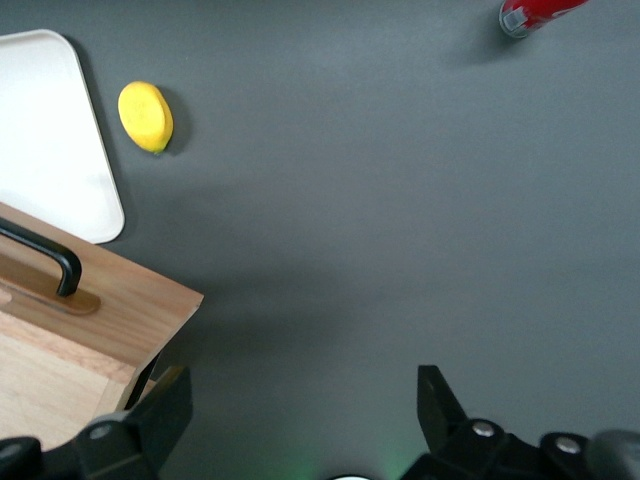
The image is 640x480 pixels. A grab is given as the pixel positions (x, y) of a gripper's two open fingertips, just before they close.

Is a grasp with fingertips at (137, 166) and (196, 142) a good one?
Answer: No

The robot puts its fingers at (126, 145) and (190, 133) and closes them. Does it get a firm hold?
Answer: Yes

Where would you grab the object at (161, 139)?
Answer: [[117, 118], [183, 102]]

